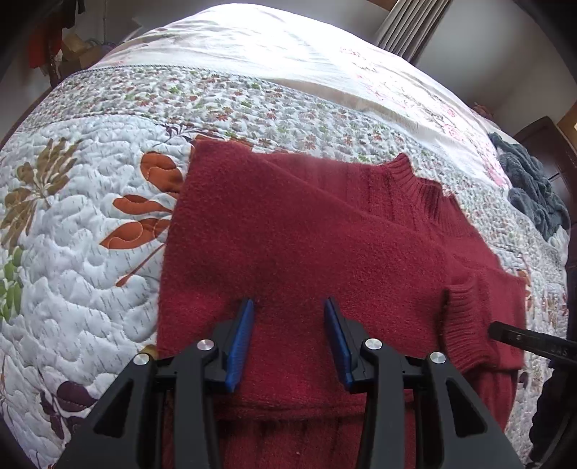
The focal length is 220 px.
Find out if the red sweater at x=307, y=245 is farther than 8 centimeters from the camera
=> yes
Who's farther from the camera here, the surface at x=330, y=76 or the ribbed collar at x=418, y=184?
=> The surface at x=330, y=76, by depth.
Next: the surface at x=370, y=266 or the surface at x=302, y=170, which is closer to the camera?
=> That's the surface at x=370, y=266.
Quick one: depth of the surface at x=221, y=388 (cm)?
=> The surface at x=221, y=388 sits about 6.2 centimeters away.
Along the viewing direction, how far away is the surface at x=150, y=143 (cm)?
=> I'd say 14.8 centimeters.
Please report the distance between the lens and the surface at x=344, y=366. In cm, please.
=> 7.1 centimeters from the camera.
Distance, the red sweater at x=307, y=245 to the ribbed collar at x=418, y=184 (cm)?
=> I'd say 18.9 centimeters.
